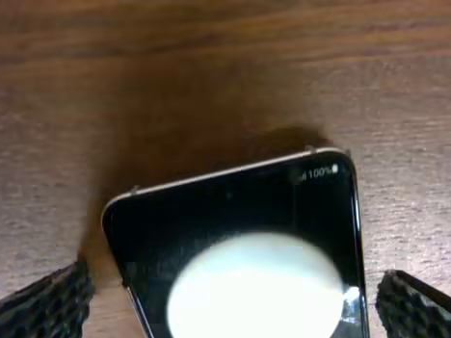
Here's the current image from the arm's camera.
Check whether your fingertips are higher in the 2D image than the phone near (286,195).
No.
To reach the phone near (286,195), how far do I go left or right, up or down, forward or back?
That's 14 millimeters right, 27 millimeters up and 7 millimeters forward.
